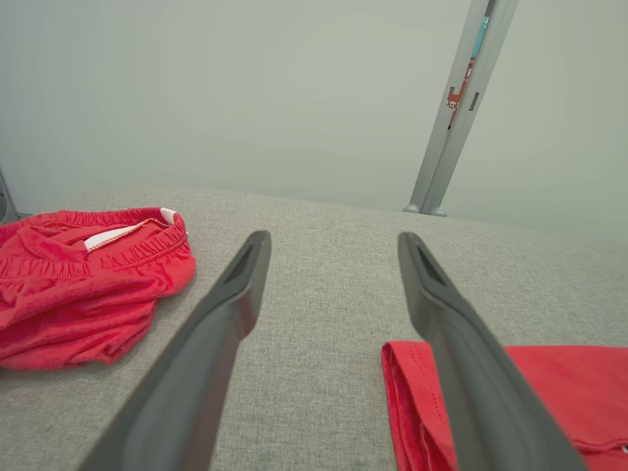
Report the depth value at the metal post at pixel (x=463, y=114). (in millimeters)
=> That's 622 millimeters.
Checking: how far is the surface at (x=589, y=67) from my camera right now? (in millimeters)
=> It's 564 millimeters away.
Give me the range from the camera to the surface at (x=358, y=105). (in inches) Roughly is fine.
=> Maybe 24 inches.
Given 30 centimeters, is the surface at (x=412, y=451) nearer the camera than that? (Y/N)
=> Y
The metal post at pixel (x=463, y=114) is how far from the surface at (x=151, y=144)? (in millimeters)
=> It's about 645 millimeters.
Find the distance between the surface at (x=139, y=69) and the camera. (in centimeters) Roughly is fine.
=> Around 59 centimeters.
